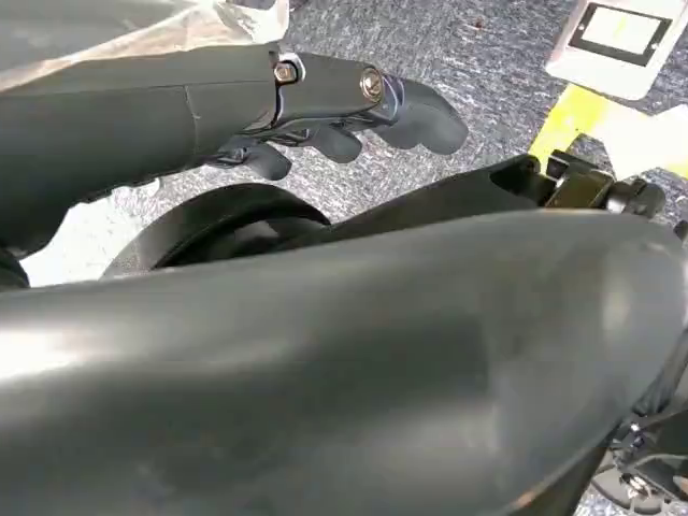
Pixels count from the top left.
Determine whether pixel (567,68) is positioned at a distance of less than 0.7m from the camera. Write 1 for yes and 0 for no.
1
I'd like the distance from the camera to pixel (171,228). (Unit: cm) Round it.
~14cm.
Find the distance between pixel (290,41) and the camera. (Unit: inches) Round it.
~26in.
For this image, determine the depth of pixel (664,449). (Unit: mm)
~290mm.
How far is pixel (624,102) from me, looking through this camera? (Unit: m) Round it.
~0.44m.
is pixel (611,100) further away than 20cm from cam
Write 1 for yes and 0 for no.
1
